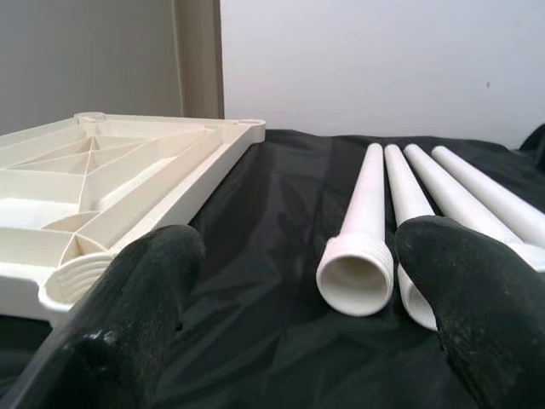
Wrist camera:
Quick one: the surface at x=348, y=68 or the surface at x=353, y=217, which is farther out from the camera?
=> The surface at x=348, y=68.
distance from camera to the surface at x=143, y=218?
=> 0.257m.
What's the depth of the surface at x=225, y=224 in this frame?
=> 0.316m.
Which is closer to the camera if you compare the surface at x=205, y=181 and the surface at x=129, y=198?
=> The surface at x=129, y=198.
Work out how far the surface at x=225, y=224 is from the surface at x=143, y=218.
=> 0.080m.
